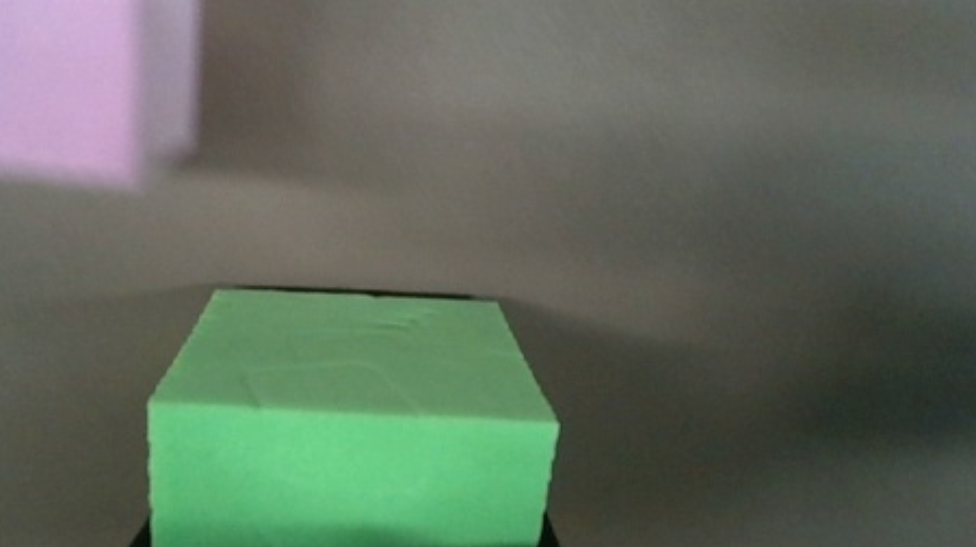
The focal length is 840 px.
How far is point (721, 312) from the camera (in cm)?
19.1
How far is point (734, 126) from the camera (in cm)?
18.0
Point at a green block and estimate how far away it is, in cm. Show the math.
Location: (351, 446)
Edges: (153, 519), (540, 522)
Apparent size = sqrt((540 - 153)^2 + (522 - 519)^2) = 387 px
True size: about 5.8 cm
Depth = focal length * true size / apparent size = 840 * 5.8 / 387 = 12.6 cm
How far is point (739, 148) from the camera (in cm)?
18.1
